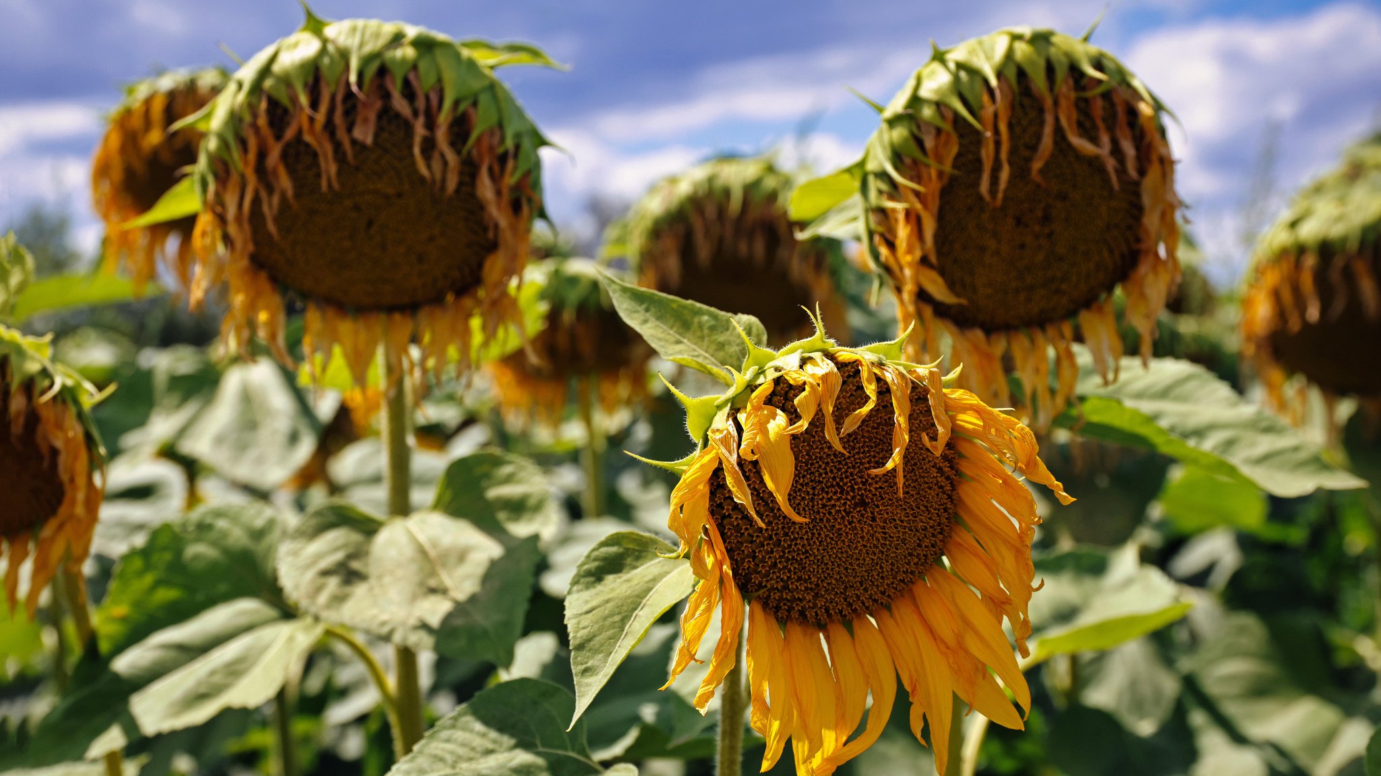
How far off is the wilted sunflower at (1022,207) from whoever took this picture?
34 inches.

How much distance separates the camera from the large heart-shaped leaf at (1200,425)?
38 inches.

How far do you reckon the brown seed disc at (840,514) is from the spot at (1318,659)?
38 inches.

Distance from the large heart-shaped leaf at (1200,425) to the sunflower at (858,546)?
15 inches.

Tell me the distance from the viewpoint to the spot at (1318,659).
56 inches.

Ranking the brown seed disc at (840,514) and the green plant stalk at (400,507) by distance from the camera, which comes out farther?
The green plant stalk.

how far away is the sunflower at (858,546) from the camera in this shot
28 inches.

